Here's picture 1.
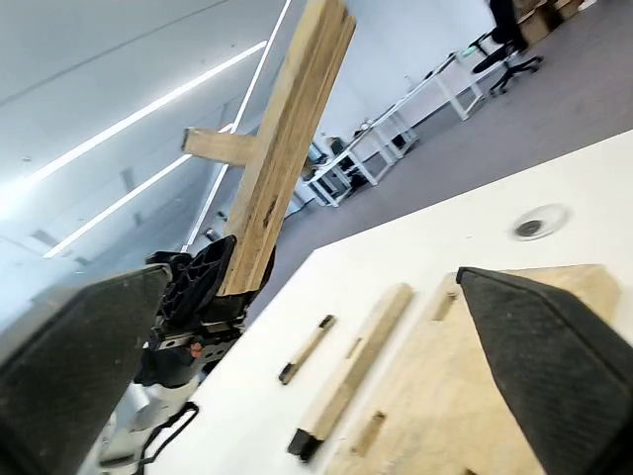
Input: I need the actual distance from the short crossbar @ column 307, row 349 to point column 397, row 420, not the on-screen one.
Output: 0.247 meters.
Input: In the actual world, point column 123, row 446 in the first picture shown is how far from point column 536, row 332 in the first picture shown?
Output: 0.397 meters.
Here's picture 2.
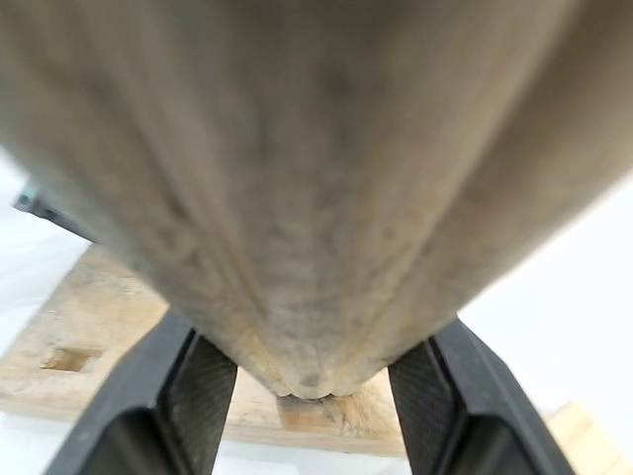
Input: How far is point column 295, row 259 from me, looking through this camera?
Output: 0.049 meters.
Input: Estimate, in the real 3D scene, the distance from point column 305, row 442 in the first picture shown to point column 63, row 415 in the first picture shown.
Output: 0.290 meters.
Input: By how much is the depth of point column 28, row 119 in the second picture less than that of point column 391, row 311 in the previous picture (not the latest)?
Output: 0.339 meters.
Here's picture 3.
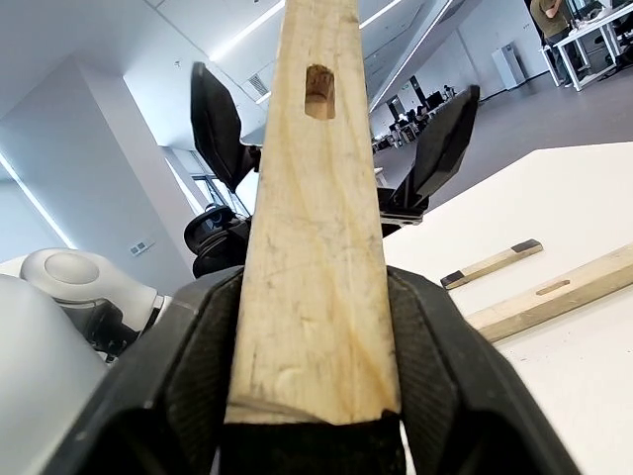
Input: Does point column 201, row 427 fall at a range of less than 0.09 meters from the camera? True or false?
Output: True.
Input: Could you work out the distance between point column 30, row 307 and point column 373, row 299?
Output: 0.229 meters.
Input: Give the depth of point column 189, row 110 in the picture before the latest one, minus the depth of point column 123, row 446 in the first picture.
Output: -0.278 meters.
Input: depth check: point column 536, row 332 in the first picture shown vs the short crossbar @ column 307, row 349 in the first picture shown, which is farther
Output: The short crossbar @ column 307, row 349 in the first picture shown.
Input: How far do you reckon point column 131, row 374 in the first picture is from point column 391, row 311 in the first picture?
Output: 0.334 meters.
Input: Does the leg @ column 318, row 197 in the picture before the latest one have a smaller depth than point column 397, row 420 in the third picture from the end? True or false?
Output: True.
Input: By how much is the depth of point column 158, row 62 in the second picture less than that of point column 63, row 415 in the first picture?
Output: 0.029 meters.
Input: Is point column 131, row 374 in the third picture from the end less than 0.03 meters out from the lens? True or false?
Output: False.
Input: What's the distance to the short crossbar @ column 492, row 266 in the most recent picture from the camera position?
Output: 0.420 meters.
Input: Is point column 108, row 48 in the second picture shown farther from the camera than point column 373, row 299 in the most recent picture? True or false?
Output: False.
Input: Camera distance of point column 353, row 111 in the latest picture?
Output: 0.106 meters.
